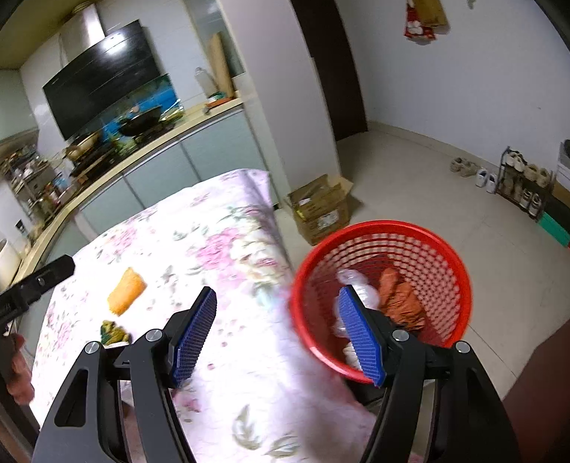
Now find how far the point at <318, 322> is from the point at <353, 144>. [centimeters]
205.9 cm

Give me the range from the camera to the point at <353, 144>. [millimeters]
2005 mm

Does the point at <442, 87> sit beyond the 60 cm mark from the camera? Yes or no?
yes

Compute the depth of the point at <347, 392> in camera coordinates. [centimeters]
17.7 cm

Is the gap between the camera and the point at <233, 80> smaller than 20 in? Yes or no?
no

